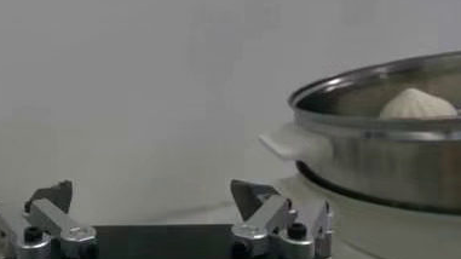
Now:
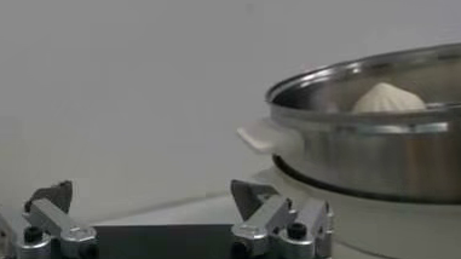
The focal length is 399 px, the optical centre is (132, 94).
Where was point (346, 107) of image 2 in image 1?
[373, 112]
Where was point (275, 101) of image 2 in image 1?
[299, 105]
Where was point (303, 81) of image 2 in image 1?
[328, 85]
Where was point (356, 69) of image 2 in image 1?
[383, 74]
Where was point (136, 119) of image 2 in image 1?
[150, 123]
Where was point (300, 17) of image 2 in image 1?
[319, 20]
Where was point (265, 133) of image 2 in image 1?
[290, 139]
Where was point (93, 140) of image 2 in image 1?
[107, 145]
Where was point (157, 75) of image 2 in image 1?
[173, 79]
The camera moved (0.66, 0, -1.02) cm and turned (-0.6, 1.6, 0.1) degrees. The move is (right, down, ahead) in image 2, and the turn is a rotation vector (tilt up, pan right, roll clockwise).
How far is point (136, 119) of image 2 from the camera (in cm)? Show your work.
Same point in image 1: (150, 123)
Lens distortion: small
Corrected for the turn = (150, 123) rotated by (0.6, -1.6, -0.1) degrees = (139, 119)
Disparity in x = 139 - 136 = 3 px, too small to triangulate
Depth by eye ~ 70.3 cm
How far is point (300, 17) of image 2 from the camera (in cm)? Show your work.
Same point in image 1: (319, 20)
Lens distortion: small
Corrected for the turn = (319, 20) rotated by (0.6, -1.6, -0.1) degrees = (306, 16)
Disparity in x = 306 - 300 = 6 px, too small to triangulate
Depth by eye ~ 68.5 cm
